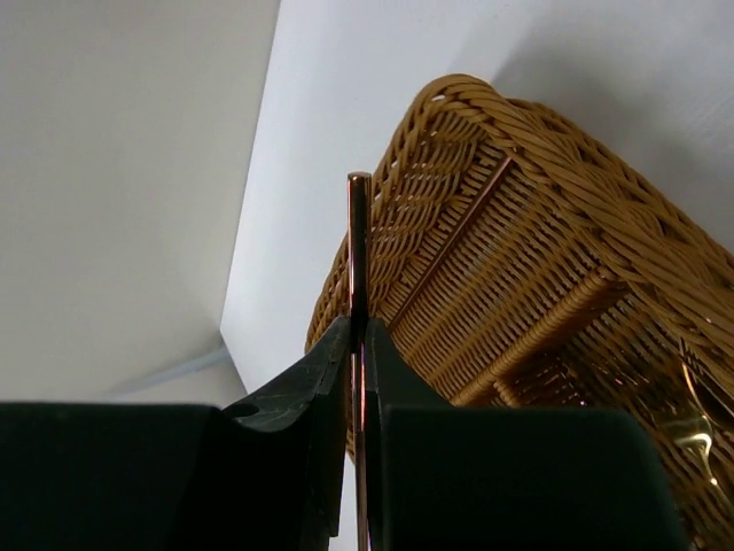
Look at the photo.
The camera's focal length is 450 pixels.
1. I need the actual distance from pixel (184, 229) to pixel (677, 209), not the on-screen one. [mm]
I'd say 557mm.
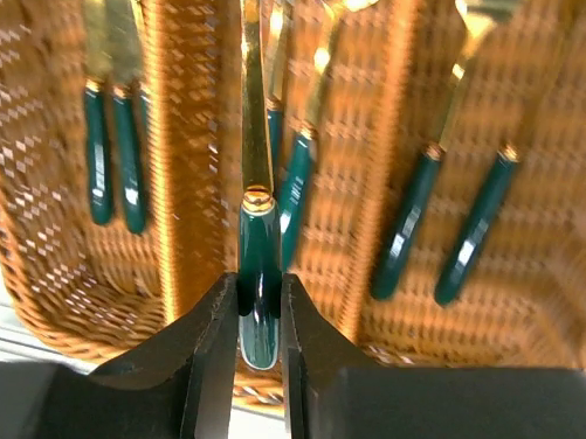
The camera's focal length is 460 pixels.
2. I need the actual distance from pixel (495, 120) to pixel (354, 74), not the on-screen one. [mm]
I'd say 64mm.
